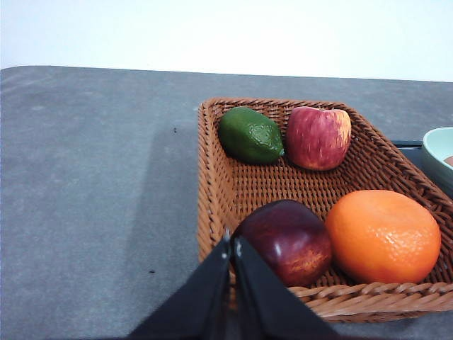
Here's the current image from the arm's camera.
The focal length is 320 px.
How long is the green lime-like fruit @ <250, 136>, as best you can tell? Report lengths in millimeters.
It measures roughly 83 millimeters.
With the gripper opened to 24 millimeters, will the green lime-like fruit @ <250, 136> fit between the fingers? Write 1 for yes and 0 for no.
0
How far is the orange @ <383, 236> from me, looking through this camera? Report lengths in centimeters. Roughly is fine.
Roughly 21 centimeters from the viewpoint.
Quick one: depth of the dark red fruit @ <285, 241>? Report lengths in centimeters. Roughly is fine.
Depth: 20 centimeters.
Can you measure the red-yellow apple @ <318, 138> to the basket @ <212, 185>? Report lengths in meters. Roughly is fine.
roughly 0.14 meters
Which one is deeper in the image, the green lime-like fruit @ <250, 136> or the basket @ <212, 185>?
The green lime-like fruit lies farther out.
